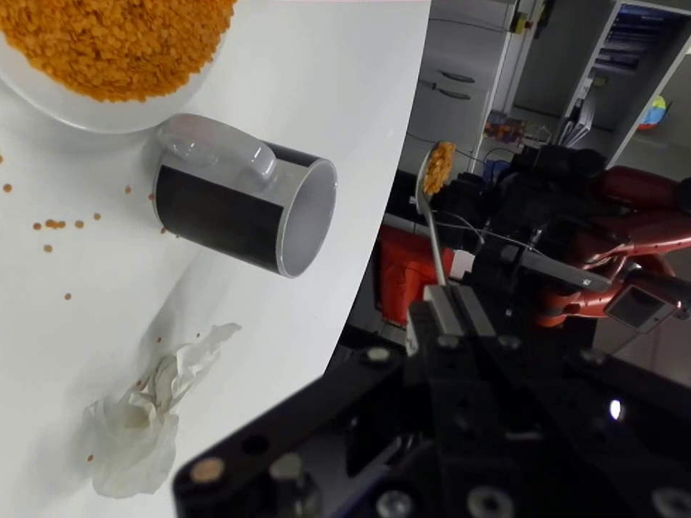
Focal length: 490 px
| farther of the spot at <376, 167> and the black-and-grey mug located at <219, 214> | The spot at <376, 167> |
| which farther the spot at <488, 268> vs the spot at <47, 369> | The spot at <488, 268> |
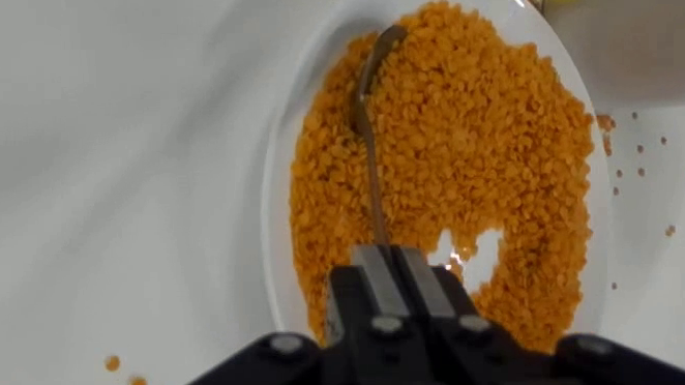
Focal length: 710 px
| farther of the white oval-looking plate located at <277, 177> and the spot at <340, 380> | The white oval-looking plate located at <277, 177> |
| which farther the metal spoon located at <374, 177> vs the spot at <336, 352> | The metal spoon located at <374, 177> |
